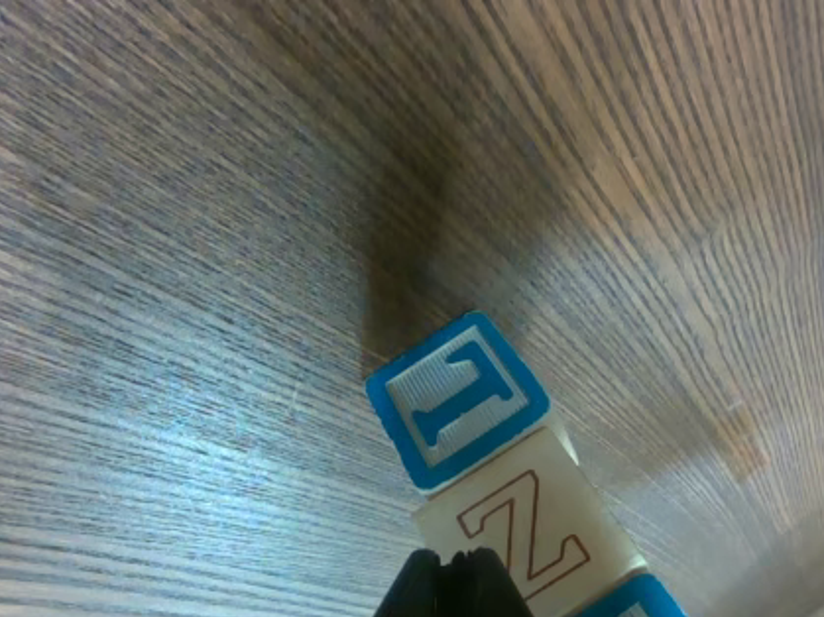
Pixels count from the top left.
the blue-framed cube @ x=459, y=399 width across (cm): 2.9
